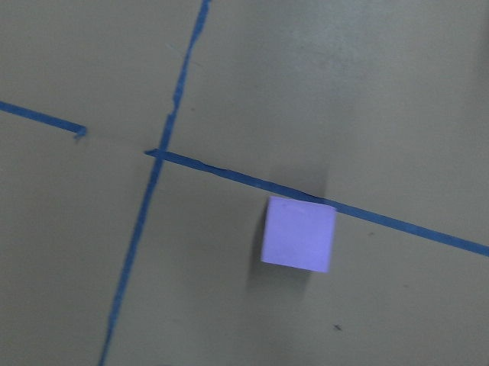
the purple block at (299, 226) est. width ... 6.1 cm.
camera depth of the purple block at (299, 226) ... 32.4 cm.
